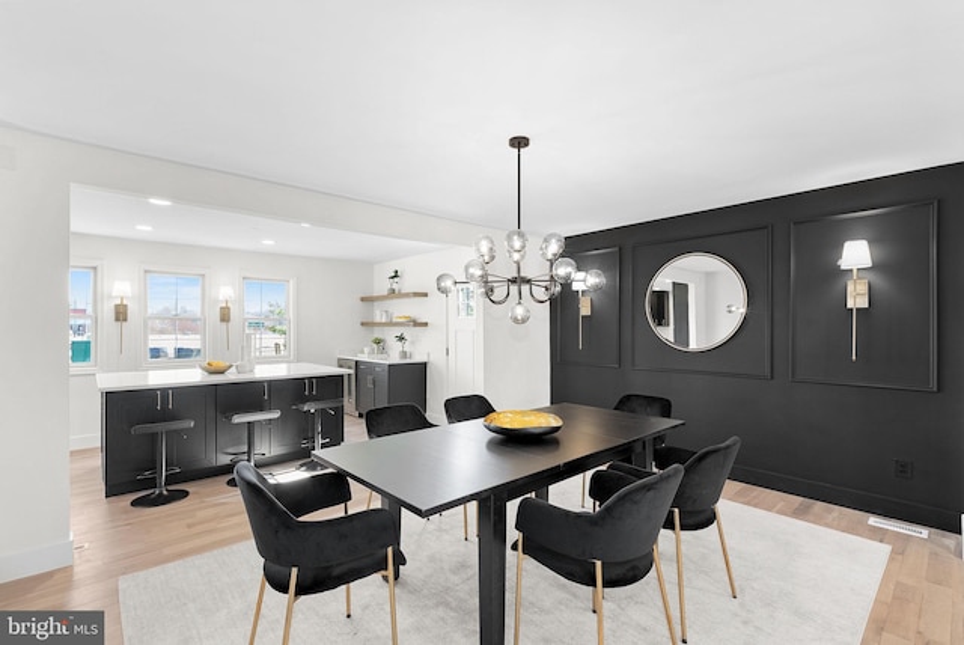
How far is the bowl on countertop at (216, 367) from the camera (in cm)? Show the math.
Opposite edges: (199, 366), (233, 366)
Physical size ≈ 31.2 cm
Size in pixels = 233 - 199 = 34 px
Focal length ≈ 470 px
Depth = focal length · physical size / size in pixels = 470 · 31.2 / 34 = 431.3 cm
